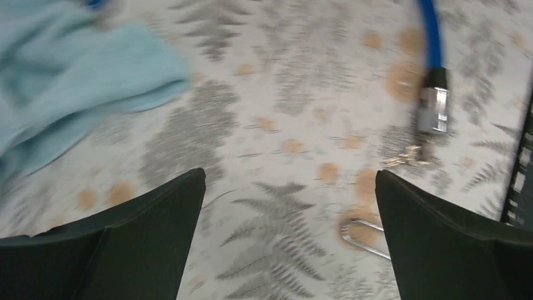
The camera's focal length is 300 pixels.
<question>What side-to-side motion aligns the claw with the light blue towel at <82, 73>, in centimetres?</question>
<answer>left by 20.0 cm</answer>
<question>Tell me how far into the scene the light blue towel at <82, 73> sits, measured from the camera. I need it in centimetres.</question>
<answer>28.1 cm</answer>
